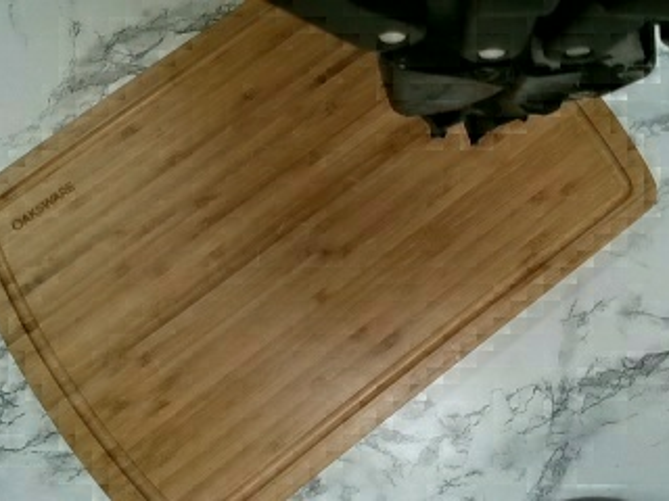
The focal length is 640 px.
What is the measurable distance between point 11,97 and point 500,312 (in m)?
0.386

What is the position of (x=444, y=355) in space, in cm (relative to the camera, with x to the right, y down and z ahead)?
(7.1, 6.8, 41.7)

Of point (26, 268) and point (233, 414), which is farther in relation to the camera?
point (26, 268)

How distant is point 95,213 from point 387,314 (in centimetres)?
21.1

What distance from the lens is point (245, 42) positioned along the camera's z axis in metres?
0.466

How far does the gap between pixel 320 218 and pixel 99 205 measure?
0.153 meters

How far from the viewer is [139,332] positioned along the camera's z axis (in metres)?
0.427

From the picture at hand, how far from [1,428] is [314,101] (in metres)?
0.300

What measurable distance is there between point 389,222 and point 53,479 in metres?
0.271

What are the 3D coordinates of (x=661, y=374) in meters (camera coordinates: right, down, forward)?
(0.212, 0.081, 0.417)

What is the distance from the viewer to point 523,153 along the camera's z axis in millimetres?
439

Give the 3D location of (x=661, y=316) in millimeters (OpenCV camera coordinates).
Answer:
(216, 44, 425)

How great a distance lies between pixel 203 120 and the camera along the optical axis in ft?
1.493

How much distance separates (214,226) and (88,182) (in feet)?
0.310

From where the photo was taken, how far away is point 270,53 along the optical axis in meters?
0.463

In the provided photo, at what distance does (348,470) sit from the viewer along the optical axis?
1.341 ft

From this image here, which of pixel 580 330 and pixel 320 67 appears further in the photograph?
pixel 320 67

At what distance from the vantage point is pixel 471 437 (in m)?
0.411

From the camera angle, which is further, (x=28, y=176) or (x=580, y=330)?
(x=28, y=176)

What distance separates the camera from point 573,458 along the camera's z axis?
40.8 centimetres

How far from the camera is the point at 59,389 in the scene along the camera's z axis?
42.3 centimetres
